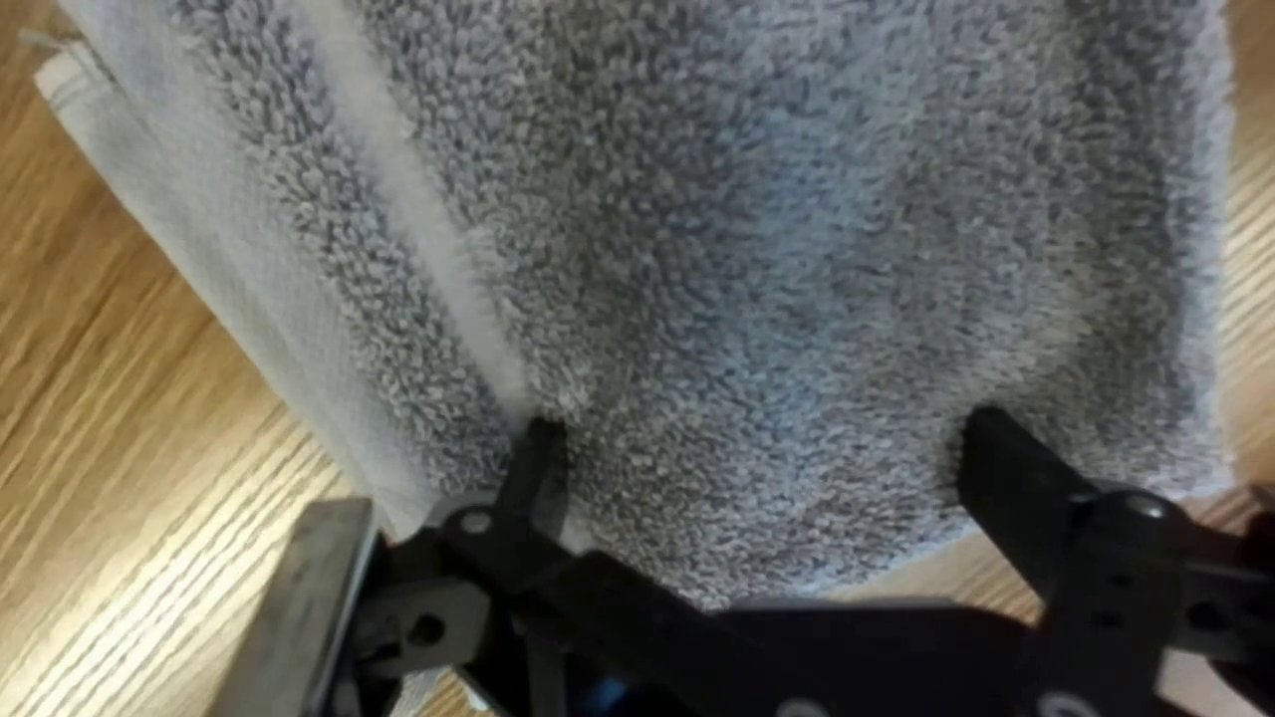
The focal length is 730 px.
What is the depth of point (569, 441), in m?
0.158
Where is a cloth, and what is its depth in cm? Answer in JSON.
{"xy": [756, 229], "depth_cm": 14.0}
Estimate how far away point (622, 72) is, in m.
0.128
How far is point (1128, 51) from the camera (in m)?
0.130
